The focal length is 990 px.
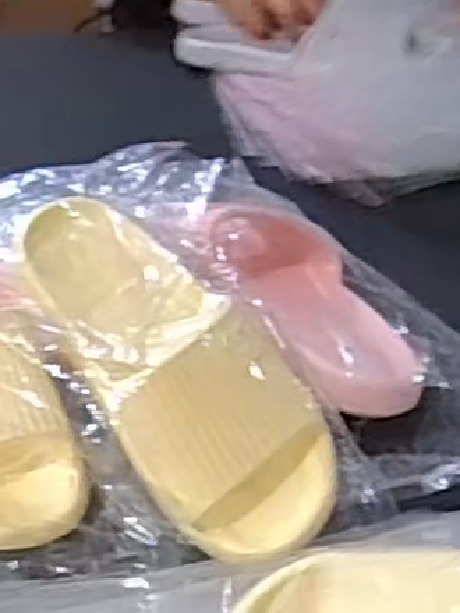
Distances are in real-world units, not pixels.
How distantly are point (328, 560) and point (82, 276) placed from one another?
0.240 metres

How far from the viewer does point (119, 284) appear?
0.586 m

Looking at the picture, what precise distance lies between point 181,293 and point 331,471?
0.131 metres

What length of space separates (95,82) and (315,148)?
0.500m

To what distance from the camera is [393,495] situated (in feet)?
1.740

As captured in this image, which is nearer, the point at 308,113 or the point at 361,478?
the point at 361,478

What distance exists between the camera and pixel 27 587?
1.487 feet

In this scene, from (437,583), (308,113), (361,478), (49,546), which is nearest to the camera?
(437,583)

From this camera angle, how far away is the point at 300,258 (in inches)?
27.47

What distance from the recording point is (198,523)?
0.498 m

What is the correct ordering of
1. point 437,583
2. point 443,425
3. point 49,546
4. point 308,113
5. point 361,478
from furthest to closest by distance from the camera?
point 308,113
point 443,425
point 361,478
point 49,546
point 437,583

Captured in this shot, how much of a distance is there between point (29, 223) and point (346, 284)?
21.8 centimetres

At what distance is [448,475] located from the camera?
0.531 m

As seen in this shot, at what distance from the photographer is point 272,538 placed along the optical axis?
0.506m

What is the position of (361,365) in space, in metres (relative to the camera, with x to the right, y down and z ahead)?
(0.078, 0.035, 0.590)

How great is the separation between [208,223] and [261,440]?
18.1cm

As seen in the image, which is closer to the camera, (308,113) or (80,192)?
(80,192)

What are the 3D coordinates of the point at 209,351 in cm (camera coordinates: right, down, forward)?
(-1.0, 2.3, 50.1)

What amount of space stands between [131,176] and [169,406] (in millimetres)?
193

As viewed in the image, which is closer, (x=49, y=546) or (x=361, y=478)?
(x=49, y=546)

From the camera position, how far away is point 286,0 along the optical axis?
0.985m

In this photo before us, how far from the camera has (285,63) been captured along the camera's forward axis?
0.925 metres

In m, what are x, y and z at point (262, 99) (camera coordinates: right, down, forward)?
(0.029, -0.187, 0.914)
